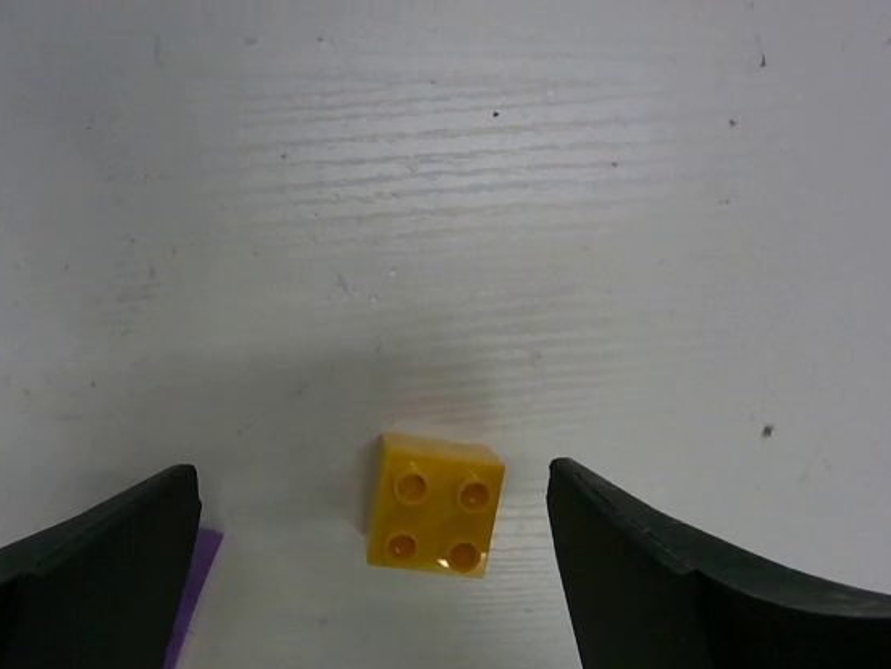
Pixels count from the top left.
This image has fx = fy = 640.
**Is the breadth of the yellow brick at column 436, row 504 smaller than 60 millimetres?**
Yes

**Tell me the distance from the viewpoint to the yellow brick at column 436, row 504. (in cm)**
16.3

